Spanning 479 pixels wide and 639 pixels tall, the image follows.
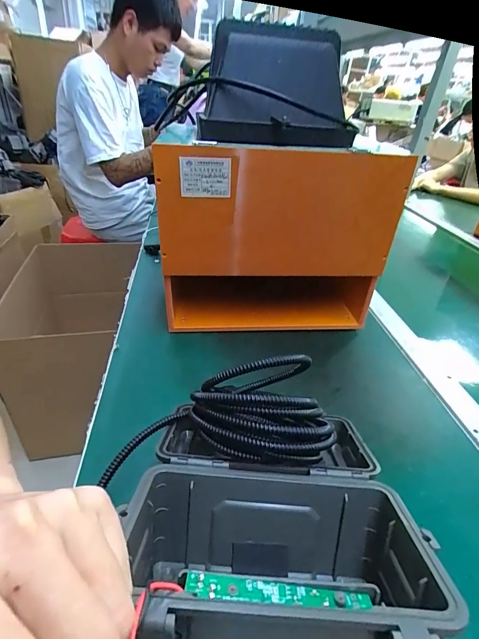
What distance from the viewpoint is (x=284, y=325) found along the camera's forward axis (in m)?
0.50

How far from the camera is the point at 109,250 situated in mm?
1377

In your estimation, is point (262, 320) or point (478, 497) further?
point (262, 320)

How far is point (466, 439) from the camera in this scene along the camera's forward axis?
0.37 meters

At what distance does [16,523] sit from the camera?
104 mm

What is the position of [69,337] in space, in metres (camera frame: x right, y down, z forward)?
(-0.428, 0.047, 0.862)

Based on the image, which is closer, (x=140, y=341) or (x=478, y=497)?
(x=478, y=497)

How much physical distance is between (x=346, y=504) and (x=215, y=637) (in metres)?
0.12

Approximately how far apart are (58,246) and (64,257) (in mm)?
47

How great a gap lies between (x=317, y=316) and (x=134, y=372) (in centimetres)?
26.7

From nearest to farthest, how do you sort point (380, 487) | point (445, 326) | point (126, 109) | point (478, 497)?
point (380, 487) < point (478, 497) < point (445, 326) < point (126, 109)

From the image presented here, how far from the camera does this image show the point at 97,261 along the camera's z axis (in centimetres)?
138.2

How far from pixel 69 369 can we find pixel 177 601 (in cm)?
84.4

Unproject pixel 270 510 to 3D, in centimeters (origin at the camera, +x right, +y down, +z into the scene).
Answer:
(2.2, 13.7, 24.5)

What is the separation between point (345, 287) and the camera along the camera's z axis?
1.550 ft

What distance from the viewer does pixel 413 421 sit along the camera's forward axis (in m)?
0.39

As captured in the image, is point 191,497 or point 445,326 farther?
point 445,326

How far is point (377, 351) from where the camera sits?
49.1 centimetres

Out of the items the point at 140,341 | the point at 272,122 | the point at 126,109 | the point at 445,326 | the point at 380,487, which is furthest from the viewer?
the point at 126,109

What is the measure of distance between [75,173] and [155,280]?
0.84 meters

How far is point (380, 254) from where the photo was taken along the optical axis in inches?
17.32

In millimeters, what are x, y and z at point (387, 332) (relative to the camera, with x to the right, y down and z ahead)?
(227, 19, 523)

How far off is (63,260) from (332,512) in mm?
1395
